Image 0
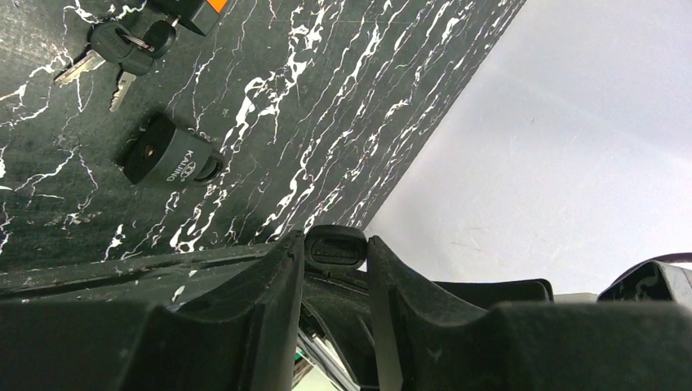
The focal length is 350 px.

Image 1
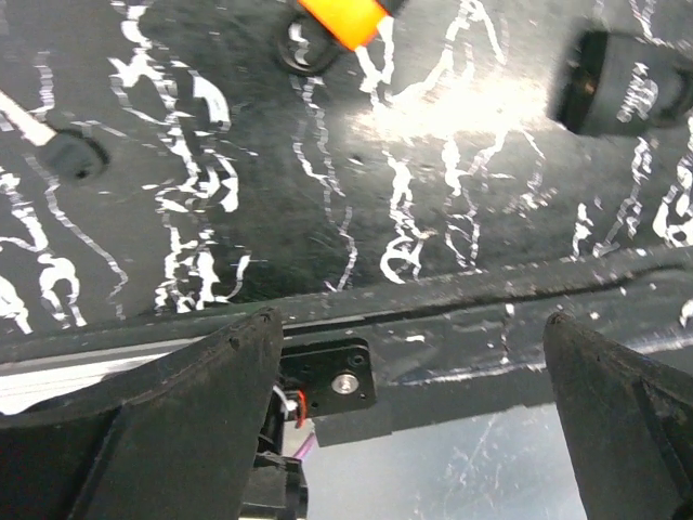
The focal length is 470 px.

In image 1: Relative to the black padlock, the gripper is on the left.
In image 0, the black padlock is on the left.
